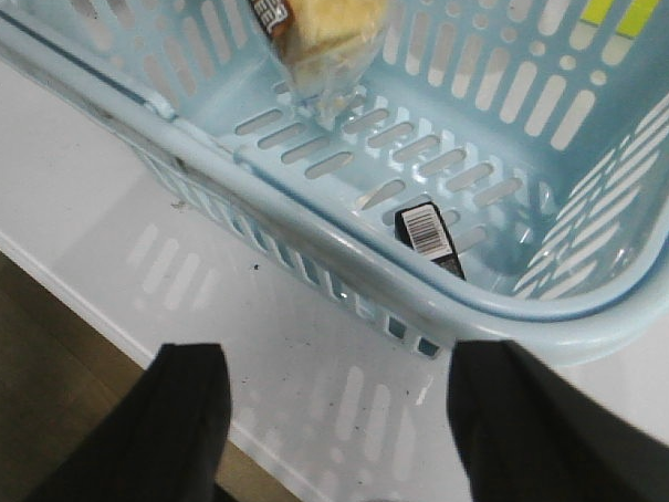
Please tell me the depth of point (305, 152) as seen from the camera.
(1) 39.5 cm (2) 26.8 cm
(1)
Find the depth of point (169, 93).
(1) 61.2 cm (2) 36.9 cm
(2)
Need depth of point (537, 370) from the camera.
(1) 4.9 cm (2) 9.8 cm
(2)
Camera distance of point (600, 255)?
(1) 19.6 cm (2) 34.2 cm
(1)
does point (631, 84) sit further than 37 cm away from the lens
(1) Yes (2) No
(2)
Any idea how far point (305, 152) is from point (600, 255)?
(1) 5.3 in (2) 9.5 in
(2)
